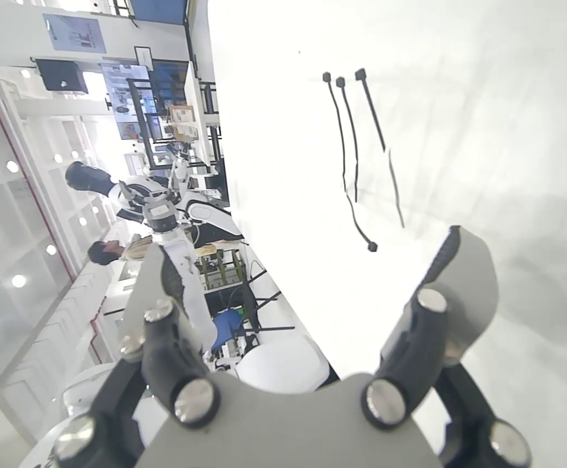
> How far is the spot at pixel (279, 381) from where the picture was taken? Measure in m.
It's about 0.55 metres away.
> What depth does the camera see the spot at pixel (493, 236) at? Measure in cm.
Close to 12 centimetres.
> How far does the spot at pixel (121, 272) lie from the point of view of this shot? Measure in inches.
Around 232 inches.
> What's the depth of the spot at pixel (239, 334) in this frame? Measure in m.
It's roughly 2.62 metres from the lens.
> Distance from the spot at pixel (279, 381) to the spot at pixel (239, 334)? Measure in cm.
~224 centimetres
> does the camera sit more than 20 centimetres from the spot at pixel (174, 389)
No
